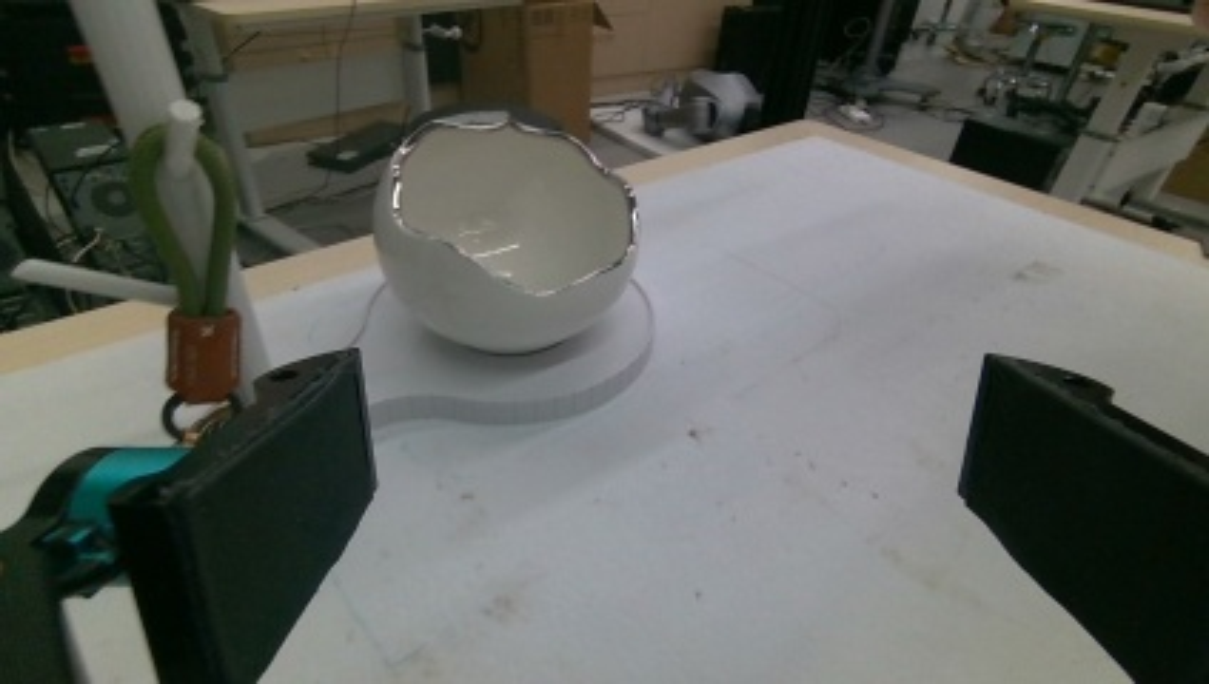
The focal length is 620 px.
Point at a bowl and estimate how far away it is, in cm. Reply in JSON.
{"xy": [506, 243], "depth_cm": 36.6}
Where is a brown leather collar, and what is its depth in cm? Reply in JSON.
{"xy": [203, 354], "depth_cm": 21.9}
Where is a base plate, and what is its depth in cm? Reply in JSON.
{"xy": [600, 374], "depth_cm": 32.7}
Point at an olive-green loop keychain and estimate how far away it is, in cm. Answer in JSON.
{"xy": [189, 229], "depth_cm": 21.4}
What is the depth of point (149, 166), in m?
0.194
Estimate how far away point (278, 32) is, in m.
1.713
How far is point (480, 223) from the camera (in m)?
0.359
